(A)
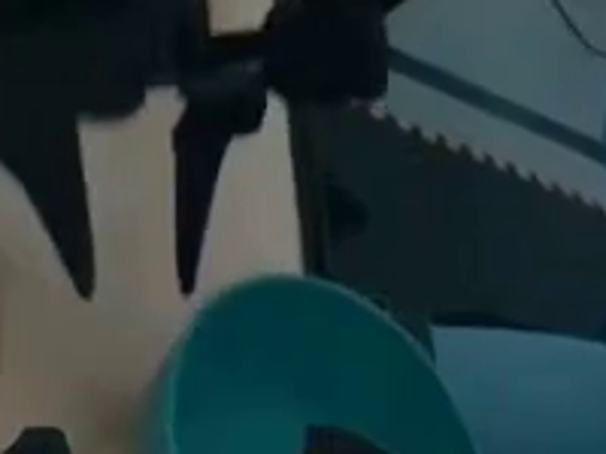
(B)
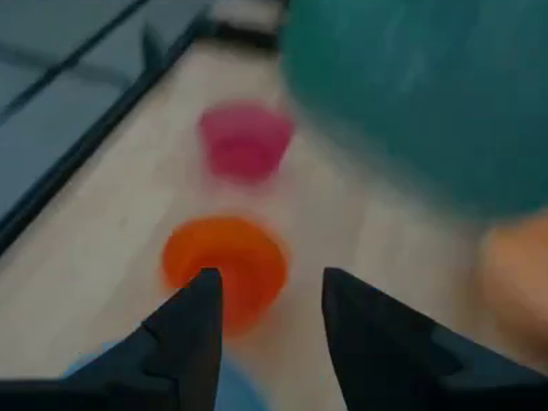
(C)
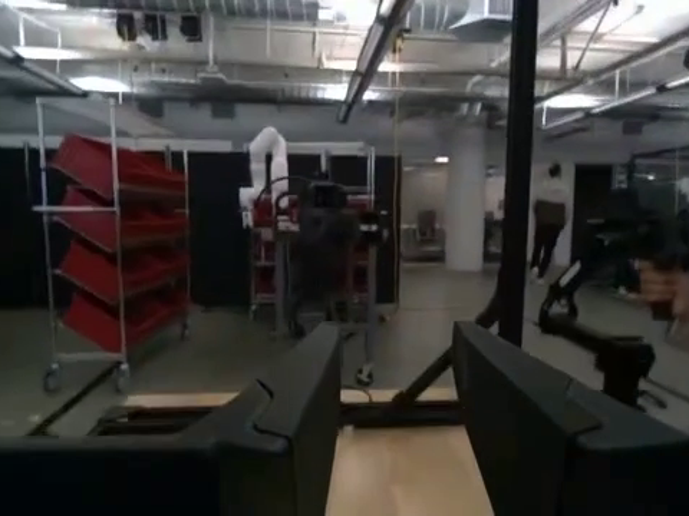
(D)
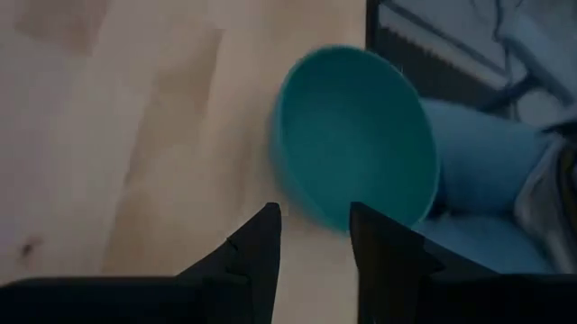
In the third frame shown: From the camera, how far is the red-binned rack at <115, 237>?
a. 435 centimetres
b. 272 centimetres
b.
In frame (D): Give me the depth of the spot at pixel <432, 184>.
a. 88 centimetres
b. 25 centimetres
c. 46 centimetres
b.
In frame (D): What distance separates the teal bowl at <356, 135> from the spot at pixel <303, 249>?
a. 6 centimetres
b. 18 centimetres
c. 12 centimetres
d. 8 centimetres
c.
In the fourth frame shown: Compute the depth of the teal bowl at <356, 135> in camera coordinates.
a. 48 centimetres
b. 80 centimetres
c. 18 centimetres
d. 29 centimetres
d.
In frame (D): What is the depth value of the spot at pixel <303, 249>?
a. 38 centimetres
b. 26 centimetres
b.
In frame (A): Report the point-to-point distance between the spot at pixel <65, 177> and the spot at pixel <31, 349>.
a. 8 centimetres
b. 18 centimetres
a.
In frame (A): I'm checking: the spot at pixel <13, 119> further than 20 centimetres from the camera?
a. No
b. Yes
b.
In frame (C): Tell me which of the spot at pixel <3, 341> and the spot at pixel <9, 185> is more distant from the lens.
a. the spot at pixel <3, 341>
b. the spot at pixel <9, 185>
b.
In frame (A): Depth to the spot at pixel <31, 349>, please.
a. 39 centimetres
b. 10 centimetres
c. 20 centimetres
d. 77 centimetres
a.
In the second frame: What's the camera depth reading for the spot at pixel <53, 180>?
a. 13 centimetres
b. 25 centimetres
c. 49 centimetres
c.
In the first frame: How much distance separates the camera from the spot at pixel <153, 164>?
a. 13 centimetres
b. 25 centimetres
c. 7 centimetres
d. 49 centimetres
d.
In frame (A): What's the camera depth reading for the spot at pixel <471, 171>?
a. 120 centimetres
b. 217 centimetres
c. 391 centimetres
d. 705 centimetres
b.
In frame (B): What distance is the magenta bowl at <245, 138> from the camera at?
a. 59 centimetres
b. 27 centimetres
a.
